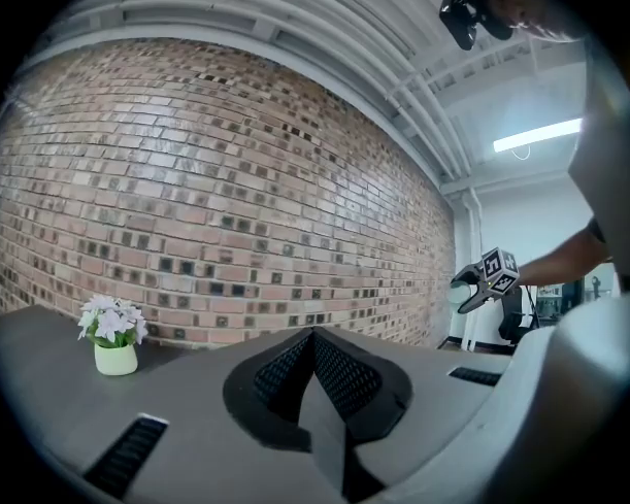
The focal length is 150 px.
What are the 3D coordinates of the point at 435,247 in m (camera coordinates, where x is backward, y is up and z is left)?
(-1.554, 0.039, -1.411)

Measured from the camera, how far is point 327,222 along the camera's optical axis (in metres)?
0.744

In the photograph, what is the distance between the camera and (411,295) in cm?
119.0

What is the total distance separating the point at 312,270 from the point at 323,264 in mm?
62

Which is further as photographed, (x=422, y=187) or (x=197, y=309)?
(x=422, y=187)

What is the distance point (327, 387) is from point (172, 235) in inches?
23.95

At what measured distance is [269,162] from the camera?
59.8 cm

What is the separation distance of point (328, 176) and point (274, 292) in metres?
0.619

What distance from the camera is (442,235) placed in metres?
1.755

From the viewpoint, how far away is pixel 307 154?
69.7 centimetres

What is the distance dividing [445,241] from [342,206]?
201.6 centimetres

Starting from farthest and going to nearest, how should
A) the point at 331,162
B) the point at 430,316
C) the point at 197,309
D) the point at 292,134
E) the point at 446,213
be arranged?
the point at 446,213 → the point at 430,316 → the point at 331,162 → the point at 292,134 → the point at 197,309

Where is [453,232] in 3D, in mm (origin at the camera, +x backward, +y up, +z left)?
(-2151, 320, -2385)

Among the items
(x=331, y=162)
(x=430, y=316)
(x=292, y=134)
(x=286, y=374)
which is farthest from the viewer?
(x=430, y=316)

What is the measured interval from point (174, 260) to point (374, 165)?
124.3cm

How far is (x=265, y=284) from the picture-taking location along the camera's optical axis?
583mm

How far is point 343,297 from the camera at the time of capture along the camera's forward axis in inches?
30.89

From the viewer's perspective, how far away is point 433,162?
1.745m

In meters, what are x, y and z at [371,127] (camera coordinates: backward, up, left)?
(-1.020, 1.022, -0.466)

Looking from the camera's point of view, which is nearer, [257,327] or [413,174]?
[257,327]

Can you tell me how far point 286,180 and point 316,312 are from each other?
24.08 inches

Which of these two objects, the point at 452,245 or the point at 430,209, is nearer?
the point at 430,209

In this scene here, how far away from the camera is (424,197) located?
145.1cm
